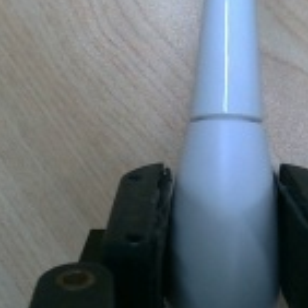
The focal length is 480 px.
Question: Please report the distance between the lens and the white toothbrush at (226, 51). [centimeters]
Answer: 8.7 centimeters

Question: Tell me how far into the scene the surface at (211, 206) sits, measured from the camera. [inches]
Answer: 3.3 inches

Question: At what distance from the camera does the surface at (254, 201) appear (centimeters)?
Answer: 8.4 centimeters

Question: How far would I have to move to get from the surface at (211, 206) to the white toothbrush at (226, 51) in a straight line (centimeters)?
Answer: 2.8 centimeters

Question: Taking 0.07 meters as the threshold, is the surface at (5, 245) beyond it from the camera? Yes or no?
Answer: yes

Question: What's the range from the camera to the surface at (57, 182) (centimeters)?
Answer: 11.7 centimeters

